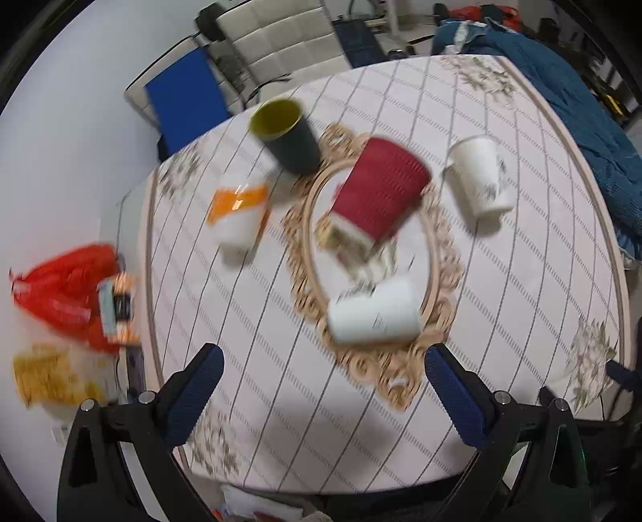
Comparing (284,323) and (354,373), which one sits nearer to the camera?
(354,373)

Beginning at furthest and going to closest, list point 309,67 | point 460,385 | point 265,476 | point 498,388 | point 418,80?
point 309,67, point 418,80, point 265,476, point 498,388, point 460,385

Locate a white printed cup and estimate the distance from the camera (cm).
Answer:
[481, 174], 21.9 cm

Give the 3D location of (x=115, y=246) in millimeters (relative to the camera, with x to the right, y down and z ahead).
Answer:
(-549, -69, 481)

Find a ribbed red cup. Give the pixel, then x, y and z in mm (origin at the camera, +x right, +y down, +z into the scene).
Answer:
(379, 188), at (59, -87, 241)

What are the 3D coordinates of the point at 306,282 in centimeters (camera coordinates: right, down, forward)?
(-2.1, 1.3, 31.6)

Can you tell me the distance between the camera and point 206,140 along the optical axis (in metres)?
0.423

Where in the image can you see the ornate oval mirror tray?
(435, 257)

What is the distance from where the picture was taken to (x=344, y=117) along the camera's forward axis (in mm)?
341

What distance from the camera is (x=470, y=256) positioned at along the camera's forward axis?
26.4cm

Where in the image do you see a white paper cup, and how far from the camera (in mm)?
(375, 315), 225 mm

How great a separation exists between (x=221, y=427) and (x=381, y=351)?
28.5 centimetres

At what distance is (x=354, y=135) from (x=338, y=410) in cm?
38.8

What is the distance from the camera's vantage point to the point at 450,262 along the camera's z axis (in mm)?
271

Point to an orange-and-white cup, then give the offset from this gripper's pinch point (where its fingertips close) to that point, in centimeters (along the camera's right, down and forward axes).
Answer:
[238,212], offset (-10.5, -11.0, 15.9)

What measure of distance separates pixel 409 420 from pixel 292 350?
0.583 ft

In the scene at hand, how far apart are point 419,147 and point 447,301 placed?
0.215m

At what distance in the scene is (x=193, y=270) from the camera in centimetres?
37.4

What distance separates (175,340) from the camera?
0.368m

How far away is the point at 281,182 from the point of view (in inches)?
13.81

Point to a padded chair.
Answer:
(280, 40)

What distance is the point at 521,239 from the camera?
24.4 centimetres
